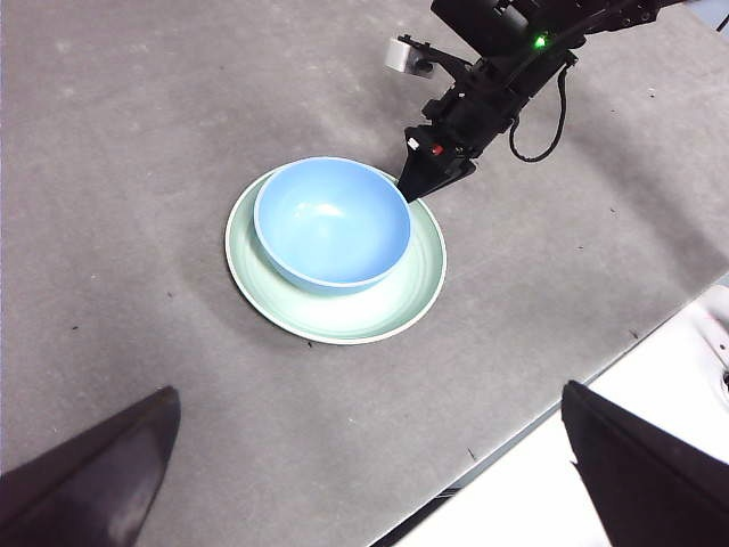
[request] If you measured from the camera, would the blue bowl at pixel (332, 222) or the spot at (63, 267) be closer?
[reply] the spot at (63, 267)
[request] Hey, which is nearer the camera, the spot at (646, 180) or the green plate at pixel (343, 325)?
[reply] the green plate at pixel (343, 325)
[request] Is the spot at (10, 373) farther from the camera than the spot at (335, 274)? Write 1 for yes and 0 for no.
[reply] 0
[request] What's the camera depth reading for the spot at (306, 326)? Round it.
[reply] approximately 43 cm
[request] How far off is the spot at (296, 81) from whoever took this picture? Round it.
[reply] approximately 60 cm
